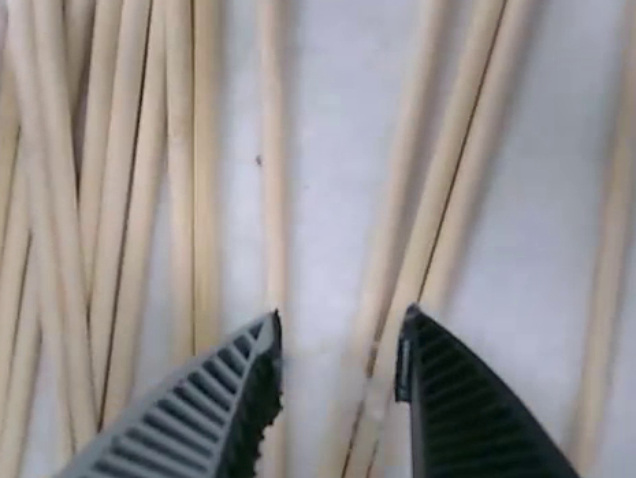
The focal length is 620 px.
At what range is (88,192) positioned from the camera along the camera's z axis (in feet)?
0.491

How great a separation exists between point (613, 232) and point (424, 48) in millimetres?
55

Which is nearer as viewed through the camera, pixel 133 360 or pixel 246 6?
pixel 246 6

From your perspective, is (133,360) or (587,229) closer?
(587,229)

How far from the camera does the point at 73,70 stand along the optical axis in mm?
141

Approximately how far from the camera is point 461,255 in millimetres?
138

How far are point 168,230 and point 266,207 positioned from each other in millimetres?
26

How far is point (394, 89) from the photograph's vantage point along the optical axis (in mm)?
130

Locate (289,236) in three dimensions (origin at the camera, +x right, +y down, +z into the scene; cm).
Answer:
(-0.7, -0.1, 14.4)

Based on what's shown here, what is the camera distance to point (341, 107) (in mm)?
134

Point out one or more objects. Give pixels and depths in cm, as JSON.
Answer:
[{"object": "chopsticks", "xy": [142, 170], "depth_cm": 14.2}]

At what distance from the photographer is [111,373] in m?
0.160

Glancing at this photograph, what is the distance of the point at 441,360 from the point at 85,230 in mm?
93

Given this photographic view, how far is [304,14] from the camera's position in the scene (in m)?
0.130

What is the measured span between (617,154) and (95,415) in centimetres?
14.1

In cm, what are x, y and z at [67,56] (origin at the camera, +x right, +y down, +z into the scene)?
(-5.7, -4.1, 13.9)

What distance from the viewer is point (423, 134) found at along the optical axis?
0.432 ft
